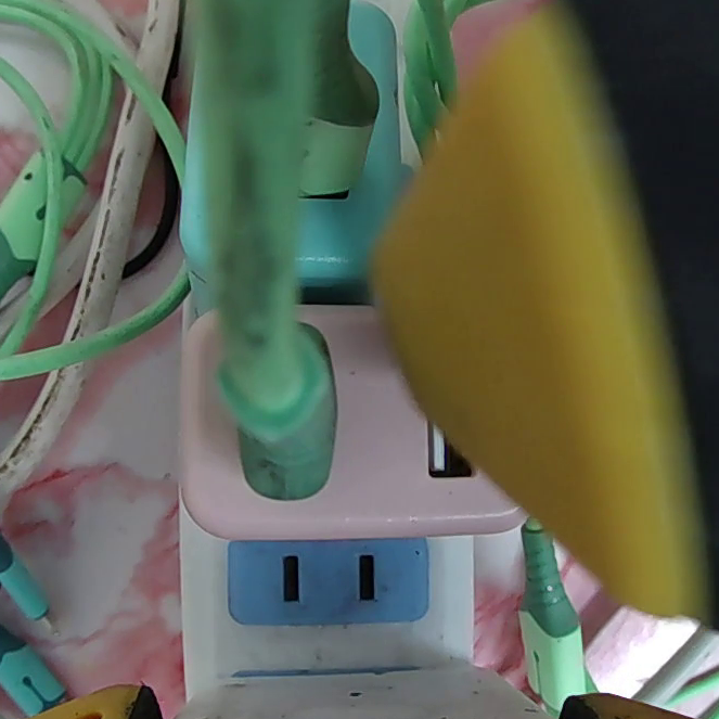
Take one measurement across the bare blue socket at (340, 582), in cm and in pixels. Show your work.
Physical size ≈ 2.9 cm
Opposite edges: (226, 584), (428, 581)
Apparent size = sqrt((428 - 226)^2 + (584 - 581)^2) = 202 px
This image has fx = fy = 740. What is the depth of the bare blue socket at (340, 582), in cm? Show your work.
Depth = focal length * physical size / apparent size = 740 * 2.9 / 202 = 10.6 cm
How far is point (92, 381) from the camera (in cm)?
14.7
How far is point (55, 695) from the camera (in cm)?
13.3
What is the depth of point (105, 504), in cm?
14.4
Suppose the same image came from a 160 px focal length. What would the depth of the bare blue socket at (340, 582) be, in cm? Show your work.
Depth = focal length * physical size / apparent size = 160 * 2.9 / 202 = 2.3 cm
